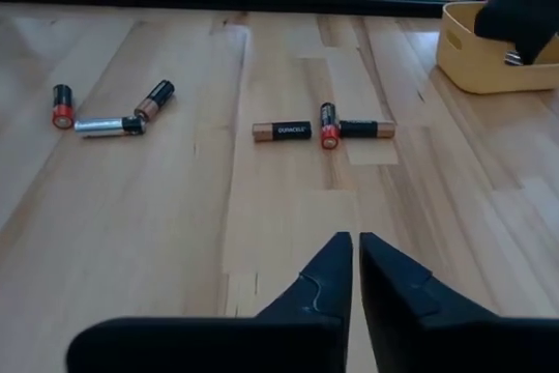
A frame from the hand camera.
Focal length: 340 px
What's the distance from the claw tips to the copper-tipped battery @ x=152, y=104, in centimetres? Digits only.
25.4
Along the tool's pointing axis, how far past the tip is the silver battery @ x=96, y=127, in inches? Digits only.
6.7
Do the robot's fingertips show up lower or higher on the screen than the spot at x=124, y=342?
higher
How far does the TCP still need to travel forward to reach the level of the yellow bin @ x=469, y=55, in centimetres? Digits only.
26.4
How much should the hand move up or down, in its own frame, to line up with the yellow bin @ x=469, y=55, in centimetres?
up 6.3
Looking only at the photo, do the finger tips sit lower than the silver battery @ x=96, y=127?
yes
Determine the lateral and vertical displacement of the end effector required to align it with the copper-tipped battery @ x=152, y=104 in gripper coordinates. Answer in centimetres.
left 15.5, then up 2.3
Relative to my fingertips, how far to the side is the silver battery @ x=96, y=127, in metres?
left 0.189
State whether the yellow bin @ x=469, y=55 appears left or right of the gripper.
right
